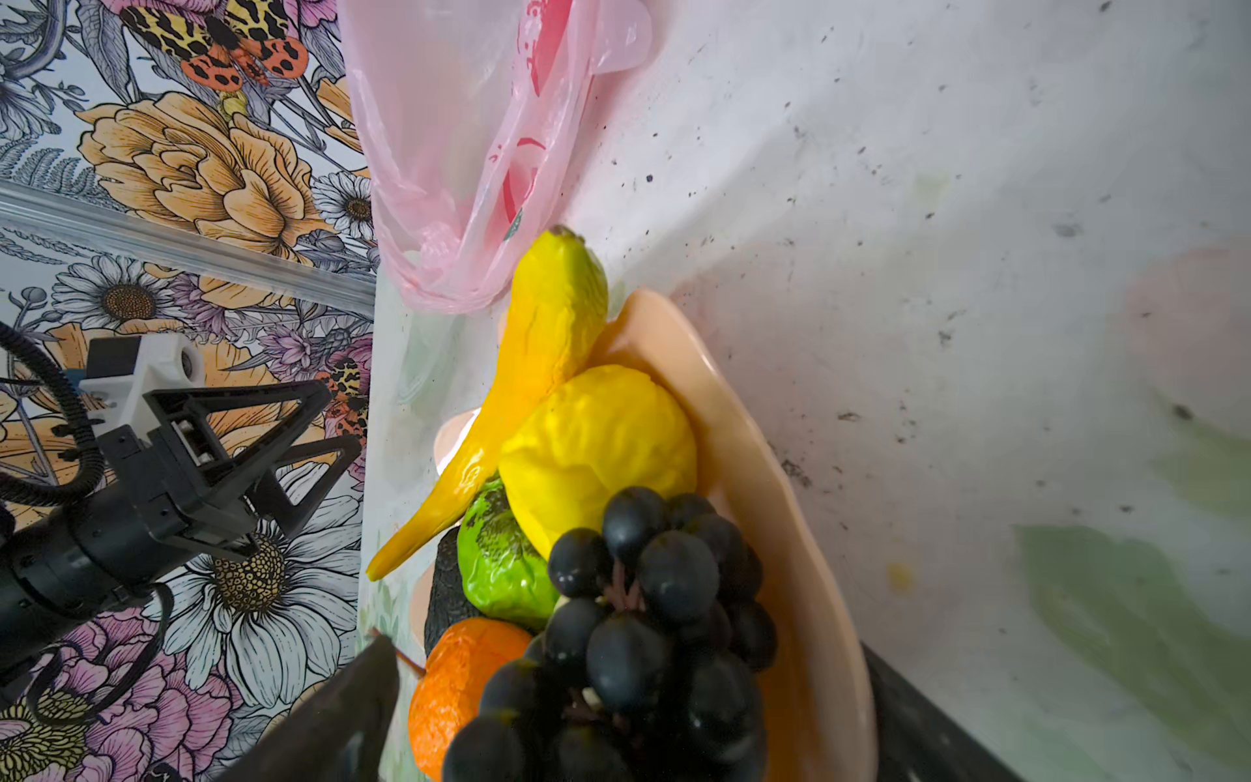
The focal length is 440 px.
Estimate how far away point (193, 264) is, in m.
0.683
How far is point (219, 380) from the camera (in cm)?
66.8
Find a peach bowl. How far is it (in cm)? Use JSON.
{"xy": [818, 696], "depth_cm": 9.1}
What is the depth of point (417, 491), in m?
0.488
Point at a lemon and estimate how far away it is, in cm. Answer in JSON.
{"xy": [606, 438], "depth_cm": 12.8}
